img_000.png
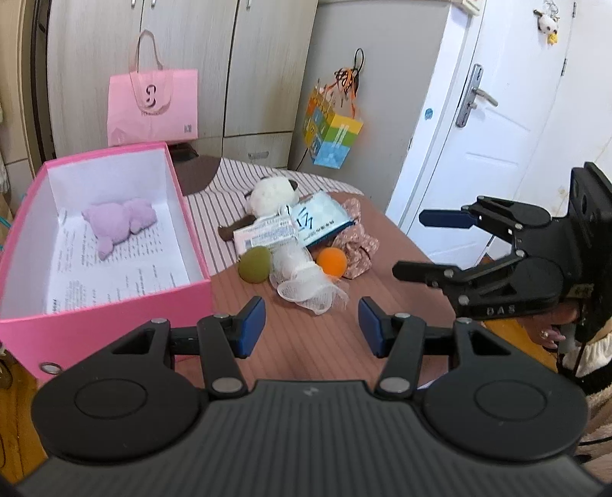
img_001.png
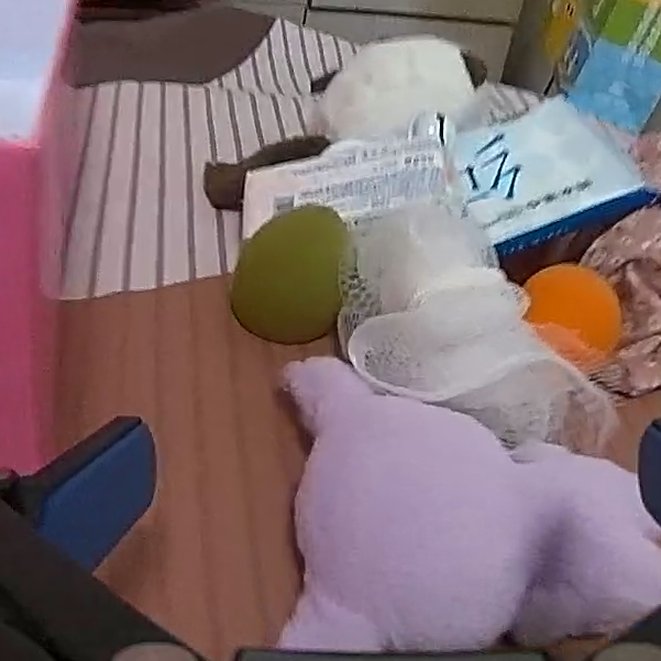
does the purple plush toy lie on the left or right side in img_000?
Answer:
left
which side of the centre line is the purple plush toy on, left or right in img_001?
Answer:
right
